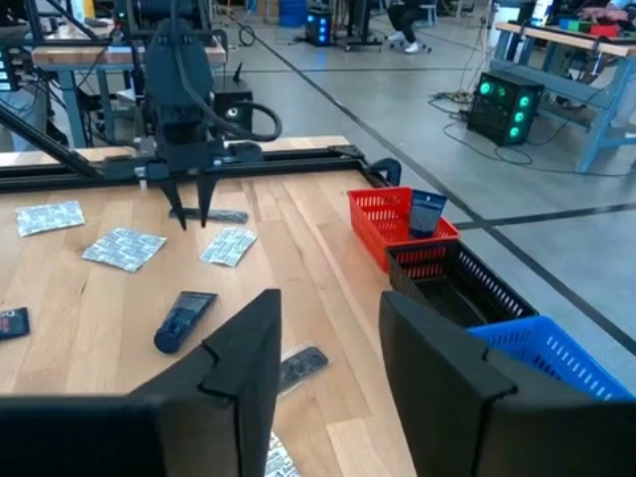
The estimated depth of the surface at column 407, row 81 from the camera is 495.0 cm.
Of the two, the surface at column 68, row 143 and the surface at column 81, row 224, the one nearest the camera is the surface at column 81, row 224.
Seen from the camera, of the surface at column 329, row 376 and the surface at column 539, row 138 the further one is the surface at column 539, row 138.
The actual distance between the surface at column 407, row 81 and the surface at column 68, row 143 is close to 392.6 cm.
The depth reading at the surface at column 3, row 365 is 41.6 cm.
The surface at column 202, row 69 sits 40.1 cm from the camera.
